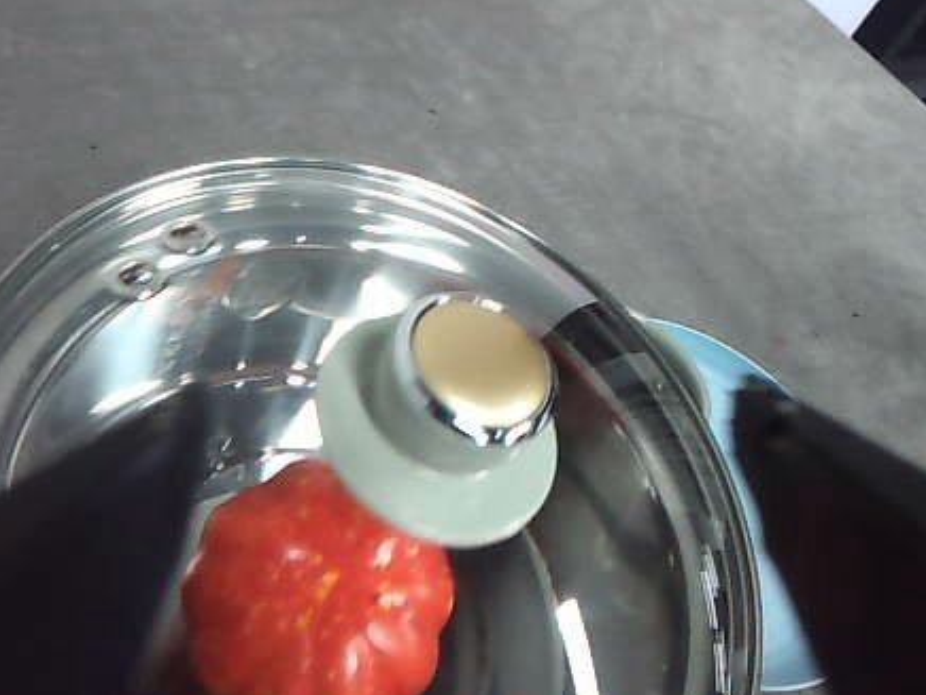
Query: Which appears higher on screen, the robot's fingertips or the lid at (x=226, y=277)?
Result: The lid at (x=226, y=277) is higher in the picture.
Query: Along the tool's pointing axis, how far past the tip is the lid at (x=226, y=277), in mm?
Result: Looks like 179 mm.
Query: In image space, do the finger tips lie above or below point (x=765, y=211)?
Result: In the picture, the finger tips are below point (x=765, y=211).
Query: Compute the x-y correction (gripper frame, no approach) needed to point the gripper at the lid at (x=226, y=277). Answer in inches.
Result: It's 3.3 in to the left and 2.4 in down in the gripper's frame.
